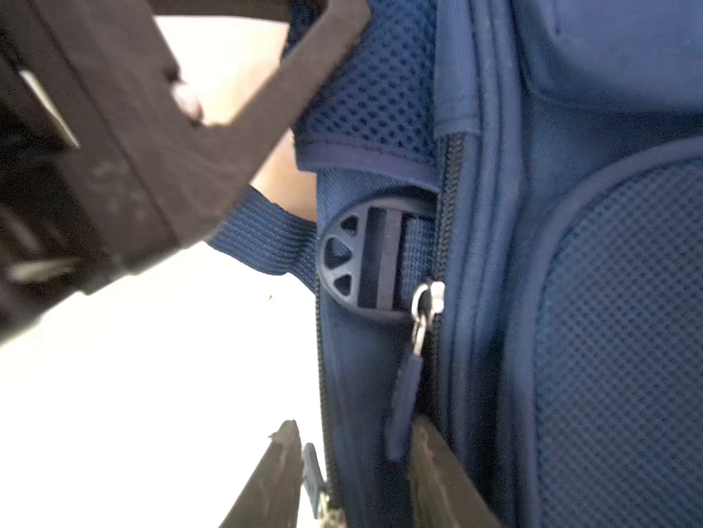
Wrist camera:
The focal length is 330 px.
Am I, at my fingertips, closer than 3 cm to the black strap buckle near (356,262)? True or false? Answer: False
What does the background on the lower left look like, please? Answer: A bright, plain white area
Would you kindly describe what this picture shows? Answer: A close-up of a navy blue bag with mesh padding, zips and a plastic strap adjuster, with dark gripper parts at the left and bottom edges.
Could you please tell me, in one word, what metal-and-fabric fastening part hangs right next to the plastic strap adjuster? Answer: Zipper
